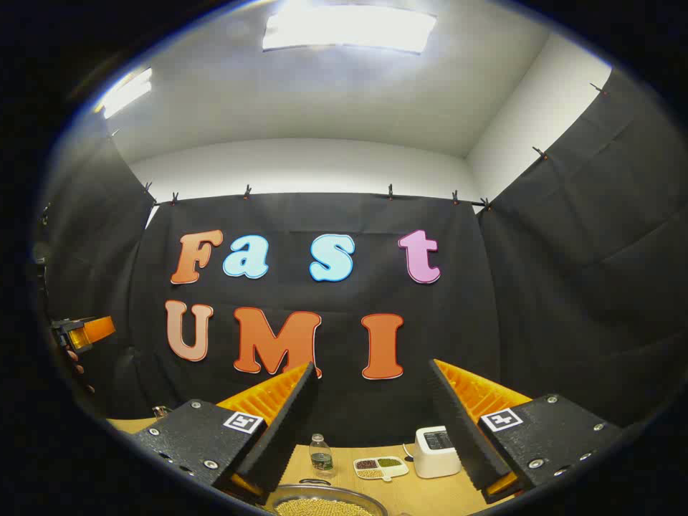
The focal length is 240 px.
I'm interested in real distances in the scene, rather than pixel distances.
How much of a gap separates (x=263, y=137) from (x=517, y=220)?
2.41 metres

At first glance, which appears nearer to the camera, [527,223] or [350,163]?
[527,223]

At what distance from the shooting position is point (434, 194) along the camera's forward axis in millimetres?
2140

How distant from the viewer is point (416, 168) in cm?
224.4

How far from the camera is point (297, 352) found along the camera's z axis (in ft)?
2.33

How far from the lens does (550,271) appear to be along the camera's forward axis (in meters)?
0.55

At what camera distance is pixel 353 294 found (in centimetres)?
79.9

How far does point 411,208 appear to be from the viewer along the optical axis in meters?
0.99

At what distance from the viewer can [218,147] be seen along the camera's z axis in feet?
6.21

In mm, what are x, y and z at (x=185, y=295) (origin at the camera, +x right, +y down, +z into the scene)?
(-664, 170, 778)

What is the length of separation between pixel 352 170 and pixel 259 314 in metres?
1.86

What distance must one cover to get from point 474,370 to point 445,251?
1.878 ft

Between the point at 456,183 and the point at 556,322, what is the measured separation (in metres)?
2.22

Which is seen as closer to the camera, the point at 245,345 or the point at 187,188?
the point at 245,345

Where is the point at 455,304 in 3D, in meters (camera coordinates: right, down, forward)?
(0.424, 0.203, 0.792)

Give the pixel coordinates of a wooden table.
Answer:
(441, 494)

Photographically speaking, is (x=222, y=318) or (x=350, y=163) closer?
(x=222, y=318)

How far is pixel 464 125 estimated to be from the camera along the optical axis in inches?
73.20
